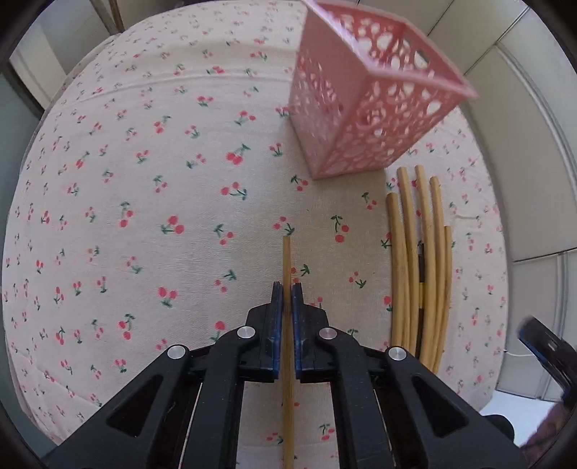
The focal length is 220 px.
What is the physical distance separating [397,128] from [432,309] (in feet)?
0.444

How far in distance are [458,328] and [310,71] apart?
0.231 m

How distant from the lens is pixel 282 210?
0.467ft

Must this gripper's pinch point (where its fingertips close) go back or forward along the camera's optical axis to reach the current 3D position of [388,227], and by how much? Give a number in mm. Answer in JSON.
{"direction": "forward", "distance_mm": 22}

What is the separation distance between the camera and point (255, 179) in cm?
14.4

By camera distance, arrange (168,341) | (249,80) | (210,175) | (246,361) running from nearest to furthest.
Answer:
(246,361)
(168,341)
(210,175)
(249,80)

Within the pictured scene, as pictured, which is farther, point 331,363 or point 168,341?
point 168,341

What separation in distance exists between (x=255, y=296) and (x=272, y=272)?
1.8 cm

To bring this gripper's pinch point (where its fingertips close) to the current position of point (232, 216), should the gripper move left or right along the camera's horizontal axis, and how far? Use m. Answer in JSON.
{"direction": "left", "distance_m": 0.035}

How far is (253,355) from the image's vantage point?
0.067 m

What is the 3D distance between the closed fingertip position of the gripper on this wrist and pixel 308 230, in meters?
0.042

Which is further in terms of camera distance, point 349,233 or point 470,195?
point 470,195

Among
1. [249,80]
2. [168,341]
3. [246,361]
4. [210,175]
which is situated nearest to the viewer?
[246,361]

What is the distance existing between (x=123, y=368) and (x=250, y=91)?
0.238m

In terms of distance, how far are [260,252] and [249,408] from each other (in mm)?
106

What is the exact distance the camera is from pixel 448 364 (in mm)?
139

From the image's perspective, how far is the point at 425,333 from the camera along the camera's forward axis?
138 millimetres

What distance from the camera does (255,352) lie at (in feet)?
0.226

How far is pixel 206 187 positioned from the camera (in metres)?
0.137

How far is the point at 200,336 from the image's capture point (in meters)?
0.118

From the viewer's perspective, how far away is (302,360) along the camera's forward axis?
0.218 ft

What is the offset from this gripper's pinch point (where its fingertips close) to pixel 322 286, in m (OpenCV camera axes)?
(0.022, -0.003, 0.006)

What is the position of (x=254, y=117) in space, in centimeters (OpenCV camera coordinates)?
(-2.7, -9.1, 15.4)

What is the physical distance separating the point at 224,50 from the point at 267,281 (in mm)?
228

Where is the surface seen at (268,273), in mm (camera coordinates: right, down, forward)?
(-12, 23, 133)

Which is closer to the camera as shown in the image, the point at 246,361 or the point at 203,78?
the point at 246,361

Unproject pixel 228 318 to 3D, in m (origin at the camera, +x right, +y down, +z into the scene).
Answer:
(-0.036, 0.050, 0.124)
